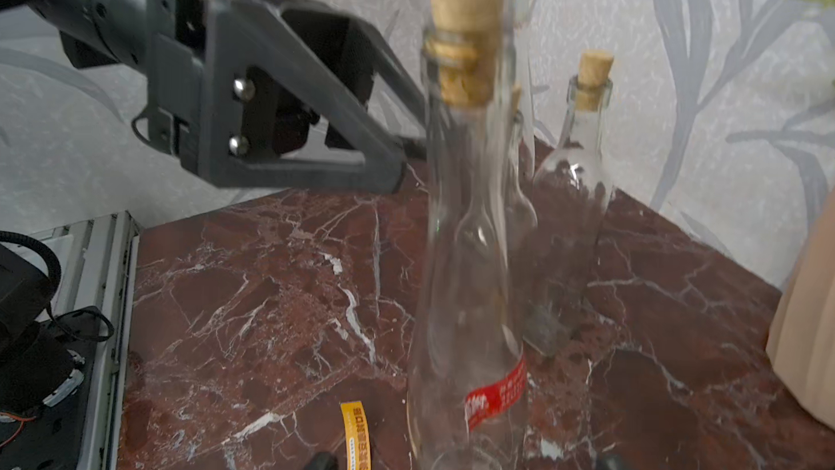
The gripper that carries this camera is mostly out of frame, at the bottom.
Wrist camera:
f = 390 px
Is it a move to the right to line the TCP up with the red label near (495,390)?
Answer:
yep
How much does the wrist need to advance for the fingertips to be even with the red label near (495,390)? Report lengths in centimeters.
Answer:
Roughly 7.5cm.
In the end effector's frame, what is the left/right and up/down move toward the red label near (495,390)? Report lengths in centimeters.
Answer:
Right: 1.4cm and down: 5.1cm.
